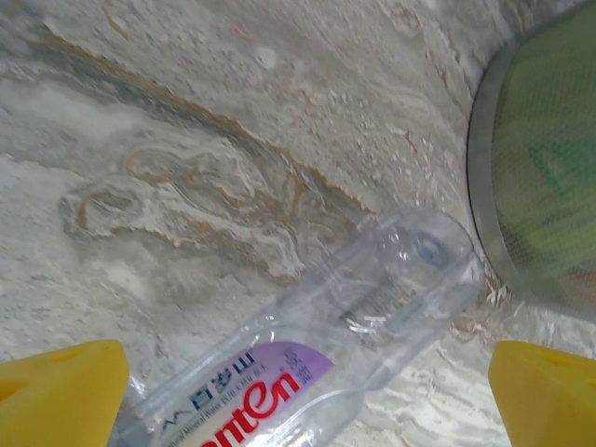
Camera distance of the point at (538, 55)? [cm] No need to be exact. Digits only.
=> 21
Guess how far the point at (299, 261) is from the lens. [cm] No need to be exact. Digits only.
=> 18
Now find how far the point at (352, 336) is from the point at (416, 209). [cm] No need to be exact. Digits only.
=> 8
